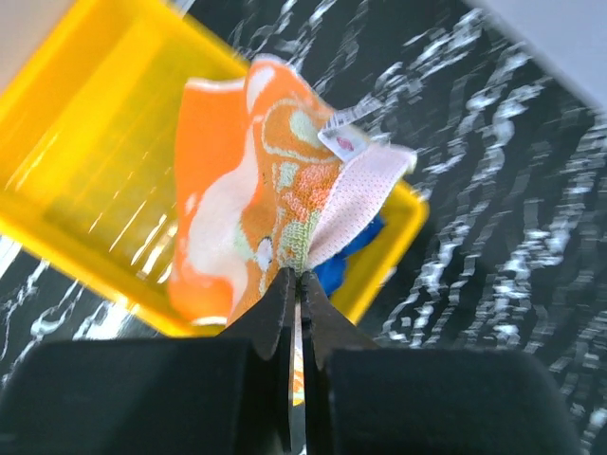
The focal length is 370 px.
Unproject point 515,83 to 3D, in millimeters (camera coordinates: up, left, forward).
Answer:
(187, -267, 464)

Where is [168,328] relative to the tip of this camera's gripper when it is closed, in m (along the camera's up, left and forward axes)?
(-0.070, 0.122, 0.186)

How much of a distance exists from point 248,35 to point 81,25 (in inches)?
6.36

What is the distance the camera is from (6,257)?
36.5 centimetres

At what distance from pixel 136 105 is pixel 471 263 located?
0.426 meters

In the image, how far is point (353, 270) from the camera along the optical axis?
1.356 feet

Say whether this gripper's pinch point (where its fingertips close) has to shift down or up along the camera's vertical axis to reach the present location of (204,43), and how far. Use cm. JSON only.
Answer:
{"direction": "up", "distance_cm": 19.0}

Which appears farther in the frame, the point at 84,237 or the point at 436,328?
the point at 436,328

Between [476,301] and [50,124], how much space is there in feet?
1.685

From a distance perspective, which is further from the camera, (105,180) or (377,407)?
(105,180)

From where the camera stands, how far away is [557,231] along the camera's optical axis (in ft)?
1.576

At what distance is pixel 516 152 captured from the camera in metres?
0.466

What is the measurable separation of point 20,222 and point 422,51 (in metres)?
0.460

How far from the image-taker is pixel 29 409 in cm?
3.0

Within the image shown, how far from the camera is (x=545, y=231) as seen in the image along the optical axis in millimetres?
477

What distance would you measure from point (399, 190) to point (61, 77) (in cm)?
33.5

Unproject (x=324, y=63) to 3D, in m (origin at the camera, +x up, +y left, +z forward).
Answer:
(0.190, -0.023, 0.419)

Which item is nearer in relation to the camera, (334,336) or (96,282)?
(334,336)

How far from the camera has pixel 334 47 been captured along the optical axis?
0.420m

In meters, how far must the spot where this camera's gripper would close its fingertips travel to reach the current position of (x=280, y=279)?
0.023

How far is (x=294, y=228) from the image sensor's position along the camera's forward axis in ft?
0.475

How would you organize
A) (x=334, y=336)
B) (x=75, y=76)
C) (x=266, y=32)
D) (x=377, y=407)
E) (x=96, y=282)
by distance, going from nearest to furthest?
(x=377, y=407) < (x=334, y=336) < (x=96, y=282) < (x=75, y=76) < (x=266, y=32)

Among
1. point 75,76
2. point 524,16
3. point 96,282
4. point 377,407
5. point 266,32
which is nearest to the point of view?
point 377,407

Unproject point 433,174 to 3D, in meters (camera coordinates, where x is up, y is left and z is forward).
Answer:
(0.068, -0.156, 0.447)

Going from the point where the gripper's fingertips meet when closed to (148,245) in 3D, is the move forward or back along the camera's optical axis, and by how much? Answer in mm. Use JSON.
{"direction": "forward", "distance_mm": 237}

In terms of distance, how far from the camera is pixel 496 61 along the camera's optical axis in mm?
458

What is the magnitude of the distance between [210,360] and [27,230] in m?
0.371
